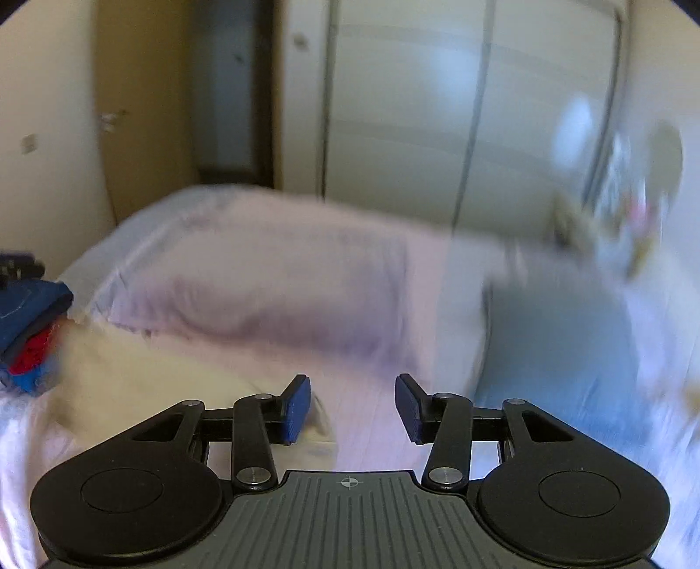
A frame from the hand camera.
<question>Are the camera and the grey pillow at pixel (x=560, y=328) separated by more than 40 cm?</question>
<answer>Yes</answer>
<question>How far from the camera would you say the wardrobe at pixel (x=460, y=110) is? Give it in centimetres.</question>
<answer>138.1</answer>
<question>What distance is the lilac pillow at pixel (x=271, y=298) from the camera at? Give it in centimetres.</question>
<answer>66.2</answer>
